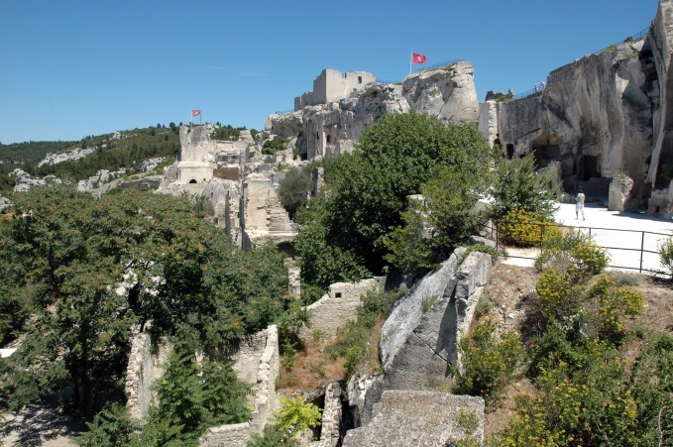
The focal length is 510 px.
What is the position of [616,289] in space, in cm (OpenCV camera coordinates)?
(395, 93, 713)

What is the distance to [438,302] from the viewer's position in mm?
8500

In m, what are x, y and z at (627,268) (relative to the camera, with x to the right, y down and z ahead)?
(4.70, 0.72, 8.19)

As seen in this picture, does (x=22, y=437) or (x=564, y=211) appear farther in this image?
(x=564, y=211)

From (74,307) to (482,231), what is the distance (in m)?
8.68

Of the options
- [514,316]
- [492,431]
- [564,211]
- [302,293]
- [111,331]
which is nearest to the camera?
[492,431]

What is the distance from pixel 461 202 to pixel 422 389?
4008 millimetres

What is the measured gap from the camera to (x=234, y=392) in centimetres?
937

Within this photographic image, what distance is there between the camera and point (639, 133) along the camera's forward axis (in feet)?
61.8

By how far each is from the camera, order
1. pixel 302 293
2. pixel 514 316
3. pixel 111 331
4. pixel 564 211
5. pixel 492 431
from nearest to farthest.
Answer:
pixel 492 431
pixel 514 316
pixel 111 331
pixel 302 293
pixel 564 211

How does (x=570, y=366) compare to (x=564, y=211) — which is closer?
(x=570, y=366)

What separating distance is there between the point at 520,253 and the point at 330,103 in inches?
1567

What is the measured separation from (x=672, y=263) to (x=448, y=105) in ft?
86.2

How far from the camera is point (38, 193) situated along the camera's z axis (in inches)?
468

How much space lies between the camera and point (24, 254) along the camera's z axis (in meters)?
11.5

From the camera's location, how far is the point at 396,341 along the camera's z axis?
9.04 metres

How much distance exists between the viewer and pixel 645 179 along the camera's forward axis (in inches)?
715

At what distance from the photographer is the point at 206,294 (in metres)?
11.6

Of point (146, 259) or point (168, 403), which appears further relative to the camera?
point (146, 259)

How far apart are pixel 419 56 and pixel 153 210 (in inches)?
1142

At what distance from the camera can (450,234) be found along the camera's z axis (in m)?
10.5

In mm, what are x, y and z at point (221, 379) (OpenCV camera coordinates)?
(-2102, 2844, 9249)

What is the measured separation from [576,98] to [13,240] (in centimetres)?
2194
